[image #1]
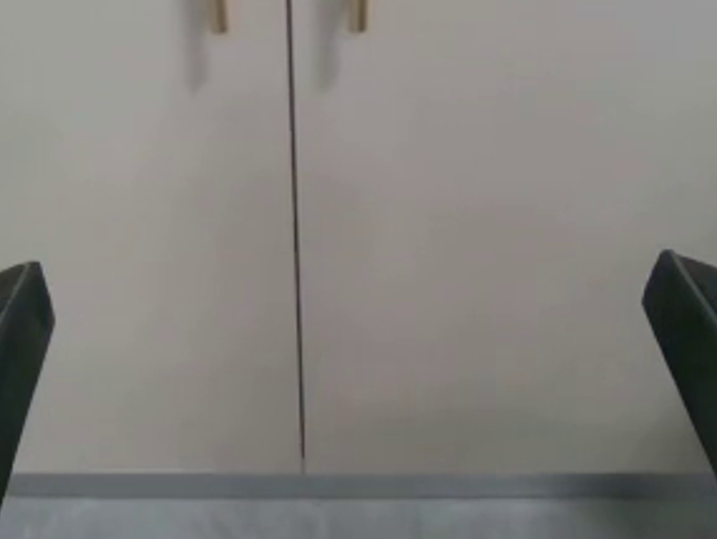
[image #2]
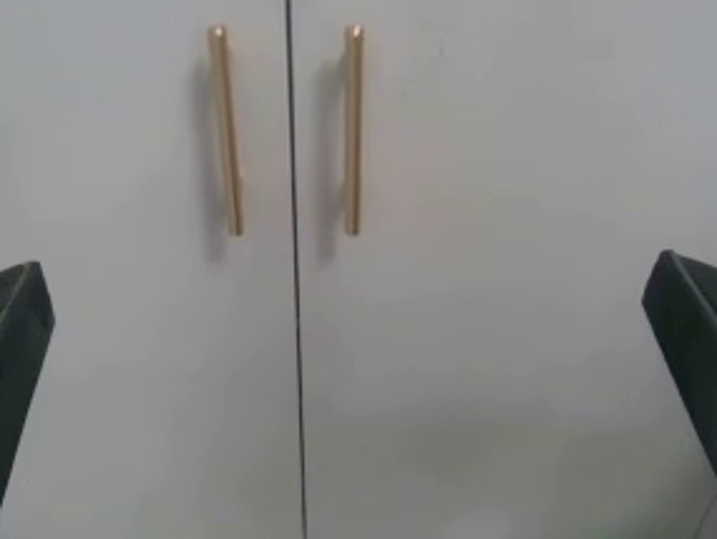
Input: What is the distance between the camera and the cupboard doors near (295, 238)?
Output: roughly 0.572 m
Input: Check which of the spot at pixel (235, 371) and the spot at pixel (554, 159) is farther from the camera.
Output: the spot at pixel (235, 371)
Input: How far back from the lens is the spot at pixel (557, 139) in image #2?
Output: roughly 0.533 m
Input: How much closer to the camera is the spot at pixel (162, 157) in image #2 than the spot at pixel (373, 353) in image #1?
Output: 0.121 m
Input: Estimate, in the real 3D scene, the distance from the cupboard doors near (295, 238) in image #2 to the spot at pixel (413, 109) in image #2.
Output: roughly 0.124 m
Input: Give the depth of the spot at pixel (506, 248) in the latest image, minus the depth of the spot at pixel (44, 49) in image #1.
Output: 0.103 m
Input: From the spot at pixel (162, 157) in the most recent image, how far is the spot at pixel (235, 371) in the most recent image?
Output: roughly 0.198 m
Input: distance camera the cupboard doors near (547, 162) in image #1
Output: roughly 0.547 m
